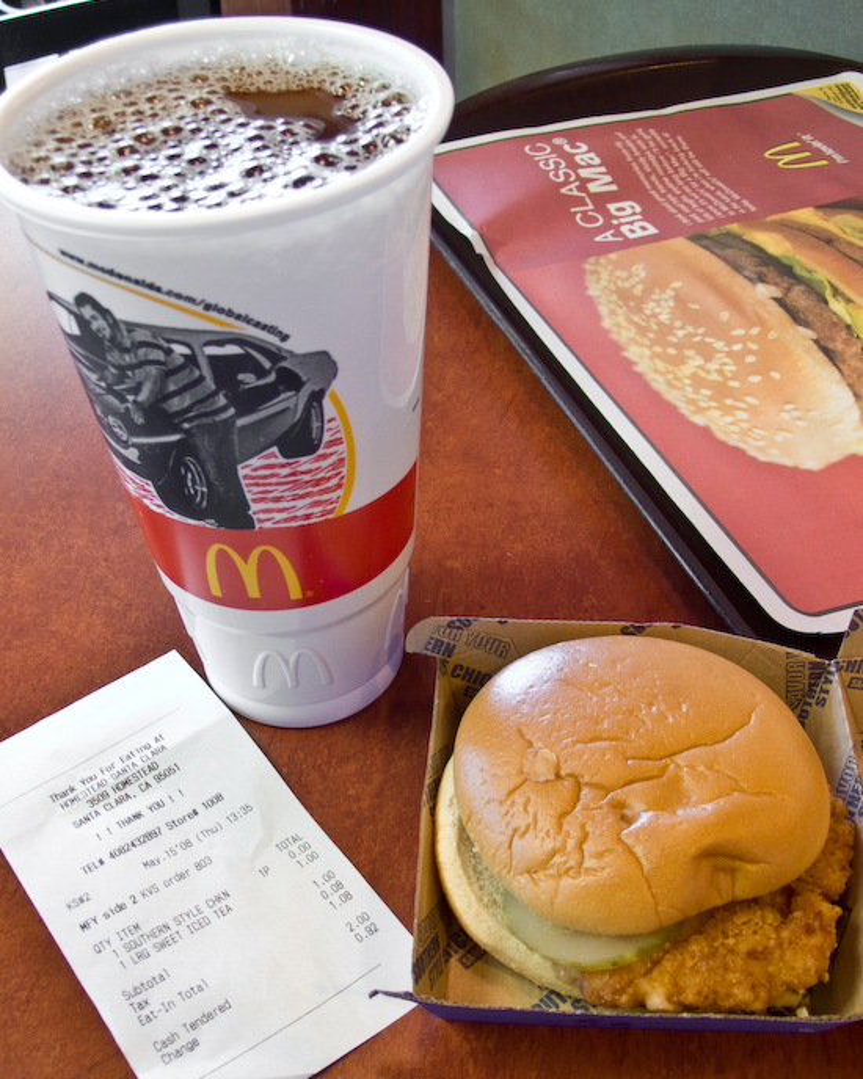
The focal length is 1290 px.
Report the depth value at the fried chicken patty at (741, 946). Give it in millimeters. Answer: Looks like 335 millimeters.
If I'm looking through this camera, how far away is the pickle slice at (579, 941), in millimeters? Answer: It's roughly 335 millimeters from the lens.
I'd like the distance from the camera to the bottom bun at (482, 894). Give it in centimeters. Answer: 35.1 centimeters from the camera.
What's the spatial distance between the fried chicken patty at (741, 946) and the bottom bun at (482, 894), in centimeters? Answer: Looks like 6.9 centimeters.
